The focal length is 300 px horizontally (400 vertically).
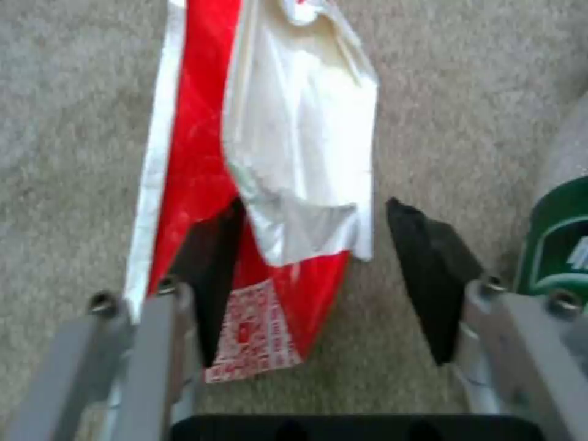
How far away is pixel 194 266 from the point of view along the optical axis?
0.291 feet

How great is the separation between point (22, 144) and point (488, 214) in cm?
20.6

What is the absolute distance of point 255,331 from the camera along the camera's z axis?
117 millimetres

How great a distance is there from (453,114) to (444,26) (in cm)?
4.2

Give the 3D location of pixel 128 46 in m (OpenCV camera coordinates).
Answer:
(-0.078, -0.062, 0.138)

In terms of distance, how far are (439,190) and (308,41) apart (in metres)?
0.080

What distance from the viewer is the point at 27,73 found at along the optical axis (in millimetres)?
130

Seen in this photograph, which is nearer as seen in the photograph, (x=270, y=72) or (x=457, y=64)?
(x=270, y=72)

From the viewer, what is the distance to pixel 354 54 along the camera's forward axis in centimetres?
13.3

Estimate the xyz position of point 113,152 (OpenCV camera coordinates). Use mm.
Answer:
(-80, -23, 131)

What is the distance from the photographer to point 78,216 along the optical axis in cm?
12.6

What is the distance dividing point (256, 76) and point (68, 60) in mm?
89

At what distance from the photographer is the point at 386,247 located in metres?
0.138

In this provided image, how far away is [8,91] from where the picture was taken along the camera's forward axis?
12.7cm

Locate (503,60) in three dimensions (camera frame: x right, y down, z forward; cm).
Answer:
(11.2, -6.5, 15.8)

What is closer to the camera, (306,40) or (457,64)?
(306,40)

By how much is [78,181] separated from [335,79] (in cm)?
11.7

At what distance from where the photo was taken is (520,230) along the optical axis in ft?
0.451

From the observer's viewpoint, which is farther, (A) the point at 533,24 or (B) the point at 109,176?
(A) the point at 533,24

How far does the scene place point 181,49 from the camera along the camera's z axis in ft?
0.433

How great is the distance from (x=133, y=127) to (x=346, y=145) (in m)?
0.096
